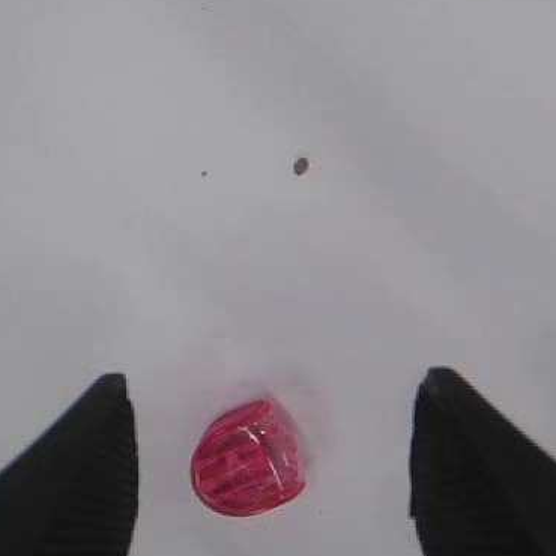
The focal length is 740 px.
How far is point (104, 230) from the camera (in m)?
0.29
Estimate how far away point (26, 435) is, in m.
0.30
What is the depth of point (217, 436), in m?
0.28
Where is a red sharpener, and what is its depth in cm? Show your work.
Pixel: (248, 459)
Opposite edges: (191, 485), (300, 438)
Size in pixels = √((300 − 191)² + (485 − 438)²) = 119 px
Physical size ≈ 4.5 cm
Depth = focal length × physical size / size in pixels = 740 × 4.5 / 119 = 28.0 cm
